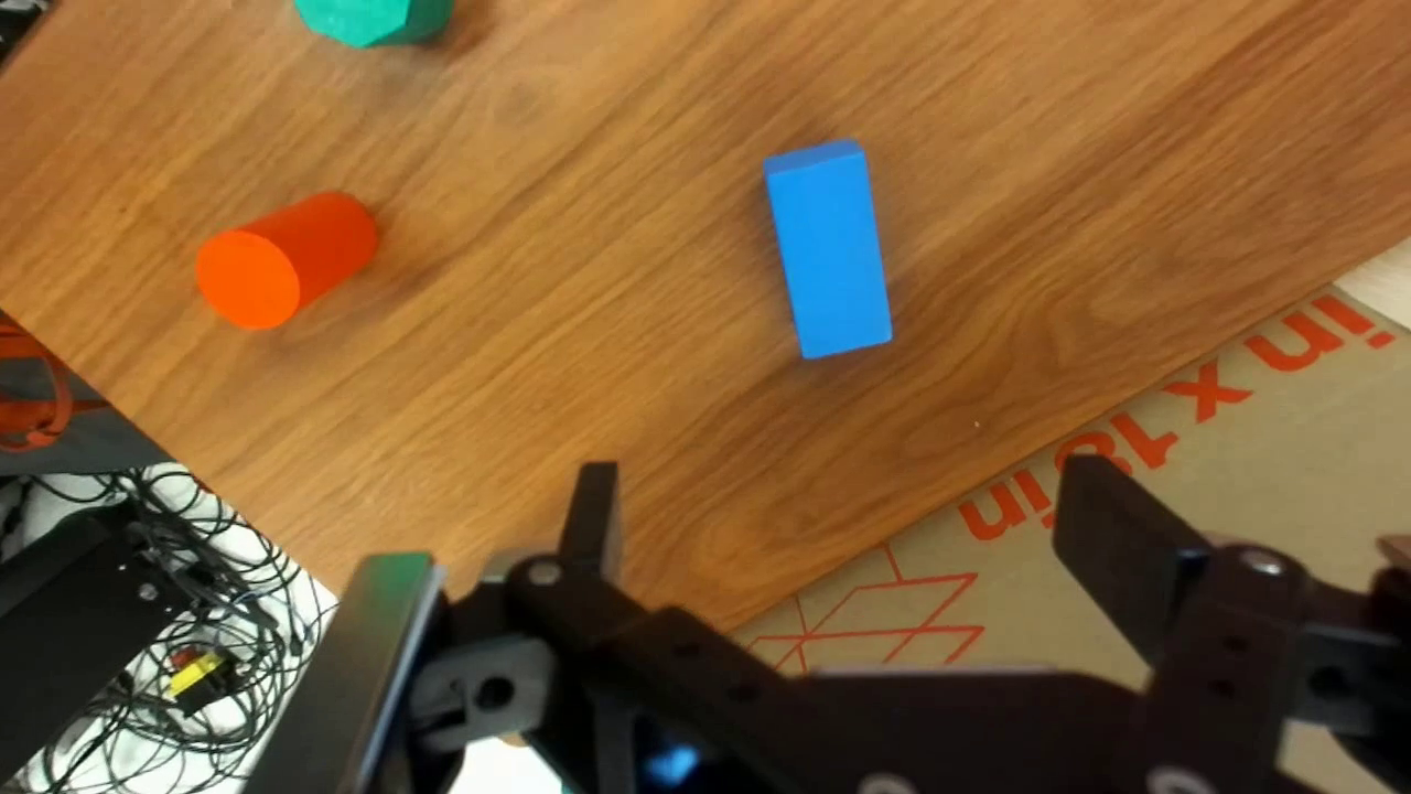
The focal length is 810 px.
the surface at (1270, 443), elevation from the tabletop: 1.4 in.
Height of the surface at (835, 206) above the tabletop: 1.8 in.
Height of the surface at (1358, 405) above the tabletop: 1.5 in.
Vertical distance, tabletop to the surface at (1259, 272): 0.0 in.
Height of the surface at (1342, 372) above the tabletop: 1.0 in.
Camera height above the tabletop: 11.2 in.
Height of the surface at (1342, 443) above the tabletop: 1.8 in.
